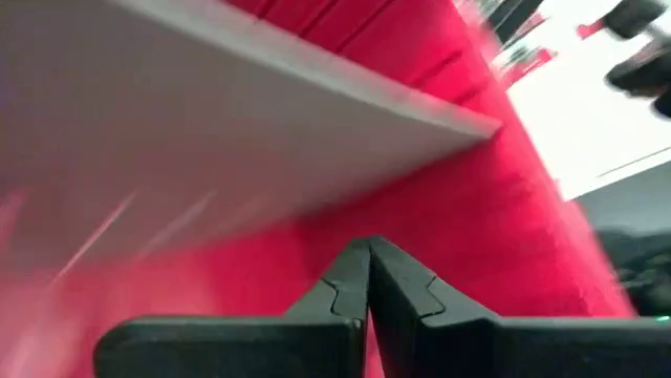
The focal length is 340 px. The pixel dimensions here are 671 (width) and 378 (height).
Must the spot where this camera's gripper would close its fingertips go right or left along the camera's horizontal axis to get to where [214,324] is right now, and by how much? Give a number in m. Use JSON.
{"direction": "left", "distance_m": 0.023}

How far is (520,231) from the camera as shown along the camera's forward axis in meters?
0.168

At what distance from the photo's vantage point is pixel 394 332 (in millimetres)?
73

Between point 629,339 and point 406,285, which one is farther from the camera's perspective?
point 406,285

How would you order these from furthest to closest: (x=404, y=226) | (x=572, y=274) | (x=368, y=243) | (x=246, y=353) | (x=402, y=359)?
(x=404, y=226) → (x=572, y=274) → (x=368, y=243) → (x=402, y=359) → (x=246, y=353)

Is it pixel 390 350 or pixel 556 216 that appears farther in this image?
pixel 556 216

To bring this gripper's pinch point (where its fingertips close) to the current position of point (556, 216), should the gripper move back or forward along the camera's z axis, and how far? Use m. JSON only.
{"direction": "forward", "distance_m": 0.050}

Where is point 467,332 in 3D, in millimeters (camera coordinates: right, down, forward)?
(16, 18, 42)

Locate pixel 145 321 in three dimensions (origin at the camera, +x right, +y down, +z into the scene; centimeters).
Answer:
(-2.0, 1.3, 3.5)

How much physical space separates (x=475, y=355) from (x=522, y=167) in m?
0.154

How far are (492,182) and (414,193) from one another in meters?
0.045

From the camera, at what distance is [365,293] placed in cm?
6.7

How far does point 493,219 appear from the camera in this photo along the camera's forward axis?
0.177 m

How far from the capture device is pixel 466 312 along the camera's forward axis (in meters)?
0.058

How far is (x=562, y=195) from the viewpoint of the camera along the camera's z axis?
0.536 feet

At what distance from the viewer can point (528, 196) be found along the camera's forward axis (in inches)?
6.56

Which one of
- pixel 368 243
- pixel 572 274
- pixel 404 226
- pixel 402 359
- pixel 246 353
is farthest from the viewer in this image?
pixel 404 226

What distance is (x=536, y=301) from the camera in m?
0.162

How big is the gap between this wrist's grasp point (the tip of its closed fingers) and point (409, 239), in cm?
10.7

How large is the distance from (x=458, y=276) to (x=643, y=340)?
160mm

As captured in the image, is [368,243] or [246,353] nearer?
[246,353]

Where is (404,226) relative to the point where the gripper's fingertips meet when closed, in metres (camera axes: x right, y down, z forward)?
(0.031, 0.002, 0.103)

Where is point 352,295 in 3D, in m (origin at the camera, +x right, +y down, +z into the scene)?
(0.003, 0.020, 0.066)

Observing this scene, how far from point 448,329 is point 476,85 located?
0.550 feet

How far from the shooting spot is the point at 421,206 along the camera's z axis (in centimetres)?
20.4

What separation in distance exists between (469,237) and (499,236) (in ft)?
0.052
